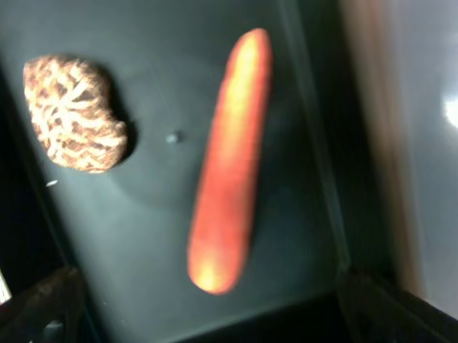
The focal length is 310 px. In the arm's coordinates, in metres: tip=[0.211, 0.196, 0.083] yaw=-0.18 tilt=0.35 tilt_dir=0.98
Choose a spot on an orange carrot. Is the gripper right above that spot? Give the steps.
Orange carrot: pixel (221, 228)
Where the gripper would land: (188, 208)
Gap right in the image ≈ 0.019 m
Gap up in the image ≈ -0.010 m
Image right, in the arm's axes = (cos(yaw), sin(yaw)) = (cos(-0.18), sin(-0.18)) = (0.984, -0.179)
Image up, in the arm's axes = (-sin(yaw), cos(yaw)) = (0.179, 0.984)
Move = gap right × image right + gap up × image up = 0.019 × (0.984, -0.179) + (-0.010) × (0.179, 0.984) = (0.017, -0.013) m
Goal = tip + move = (0.211, 0.196) + (0.017, -0.013) = (0.228, 0.183) m
Distance to move = √(0.017² + (-0.013)²) = 0.021 m
Lined up (within 0.02 m)? 0.021 ≥ 0.02, so no
